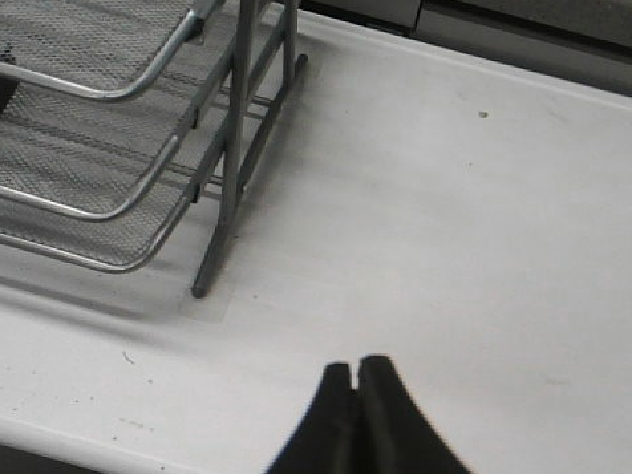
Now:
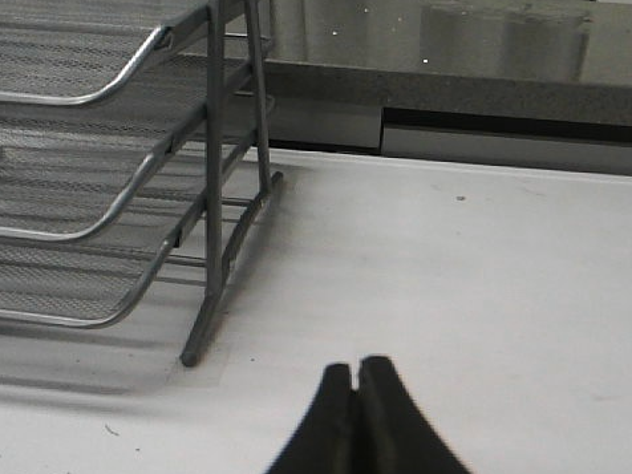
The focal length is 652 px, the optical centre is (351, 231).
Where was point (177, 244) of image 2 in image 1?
[195, 199]
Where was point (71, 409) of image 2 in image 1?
[93, 330]
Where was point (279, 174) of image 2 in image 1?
[304, 58]
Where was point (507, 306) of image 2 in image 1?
[496, 263]
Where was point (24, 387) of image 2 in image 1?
[52, 300]
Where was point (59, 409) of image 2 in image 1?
[83, 329]
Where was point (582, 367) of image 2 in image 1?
[546, 343]
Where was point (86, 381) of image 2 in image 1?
[107, 301]
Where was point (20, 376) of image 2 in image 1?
[48, 287]
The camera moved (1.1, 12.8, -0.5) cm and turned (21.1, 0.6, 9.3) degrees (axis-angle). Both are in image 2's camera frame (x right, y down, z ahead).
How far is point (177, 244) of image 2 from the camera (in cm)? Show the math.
In image 1: (195, 199)
Lens distortion: small
Without the rotation = (195, 199) rotated by (-21.1, -0.6, -9.3) degrees = (195, 474)
Parallax in y = 474 - 244 = 230 px
Pixels from centre = 474 - 231 = 243 px
Depth = (focal length × move down - pixels from centre × move ahead) / parallax = (652 × 12.8 - 243 × (-0.5)) / 230 = (8345.6 - (-121.5)) / 230 = 8467.1 / 230 = 36.8 cm
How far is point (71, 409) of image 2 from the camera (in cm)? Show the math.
In image 1: (93, 330)
Lens distortion: small
Without the rotation = (93, 330) rotated by (-21.1, -0.6, -9.3) degrees = (89, 655)
Parallax in y = 655 - 409 = 246 px
Pixels from centre = 655 - 231 = 424 px
Depth = (focal length × move down - pixels from centre × move ahead) / parallax = (652 × 12.8 - 424 × (-0.5)) / 246 = (8345.6 - (-212)) / 246 = 8557.6 / 246 = 34.8 cm
